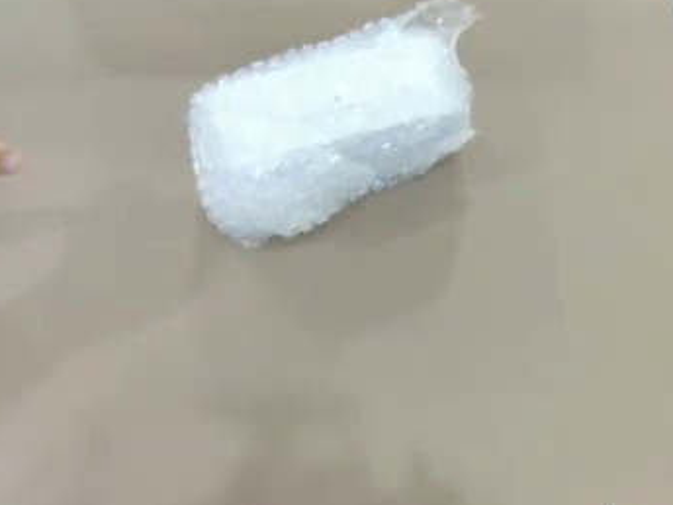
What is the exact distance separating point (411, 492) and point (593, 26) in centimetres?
33.3

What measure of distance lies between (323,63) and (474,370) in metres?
0.187

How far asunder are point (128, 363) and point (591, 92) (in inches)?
13.25

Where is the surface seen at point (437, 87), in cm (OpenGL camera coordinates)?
(5.0, 8.5, -35.6)

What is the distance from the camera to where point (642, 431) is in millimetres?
381

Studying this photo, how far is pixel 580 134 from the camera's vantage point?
0.434m

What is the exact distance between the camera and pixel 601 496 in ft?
1.216

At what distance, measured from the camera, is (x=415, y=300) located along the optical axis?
40.4cm

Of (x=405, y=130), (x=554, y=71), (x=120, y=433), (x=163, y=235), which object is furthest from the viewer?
(x=554, y=71)

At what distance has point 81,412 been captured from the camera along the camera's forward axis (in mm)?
386

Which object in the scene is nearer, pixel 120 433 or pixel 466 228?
pixel 120 433

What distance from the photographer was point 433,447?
0.380m

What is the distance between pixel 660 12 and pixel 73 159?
0.416 m

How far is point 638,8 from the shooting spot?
0.464m

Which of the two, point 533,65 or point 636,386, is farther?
point 533,65

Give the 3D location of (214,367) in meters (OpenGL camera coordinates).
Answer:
(-0.069, -0.063, -0.393)

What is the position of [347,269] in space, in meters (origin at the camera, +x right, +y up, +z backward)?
(0.006, -0.009, -0.409)

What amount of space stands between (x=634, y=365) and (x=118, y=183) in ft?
1.087

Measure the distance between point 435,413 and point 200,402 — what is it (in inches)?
5.19

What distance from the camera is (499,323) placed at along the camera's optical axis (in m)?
0.400

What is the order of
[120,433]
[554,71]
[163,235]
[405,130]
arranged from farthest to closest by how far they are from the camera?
1. [554,71]
2. [163,235]
3. [120,433]
4. [405,130]

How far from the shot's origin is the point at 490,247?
0.413 metres

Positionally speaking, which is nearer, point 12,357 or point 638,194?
point 12,357
